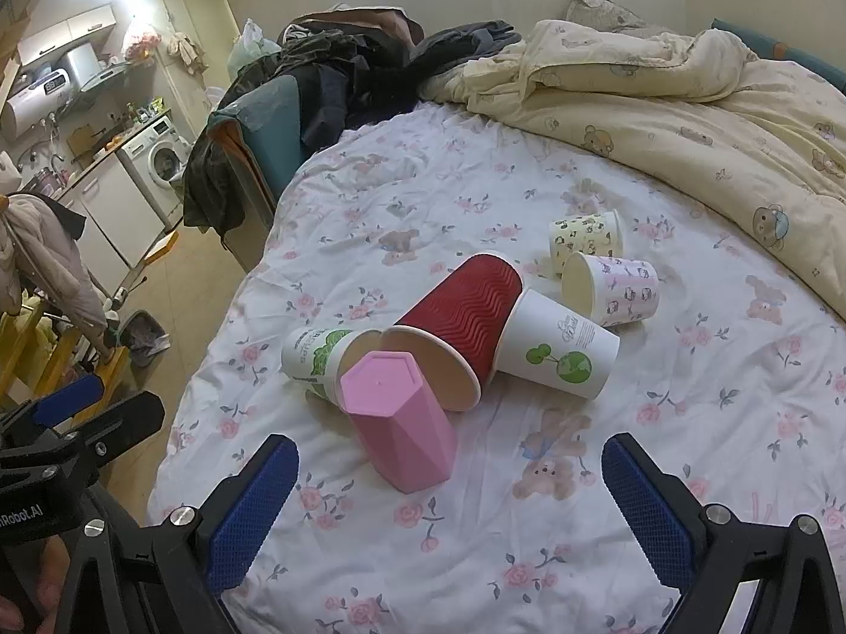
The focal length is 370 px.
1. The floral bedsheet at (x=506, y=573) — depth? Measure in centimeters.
~19.5 cm
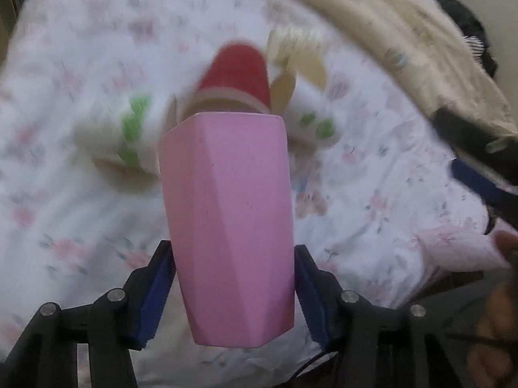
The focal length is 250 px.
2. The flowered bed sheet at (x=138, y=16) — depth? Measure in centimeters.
~29.7 cm
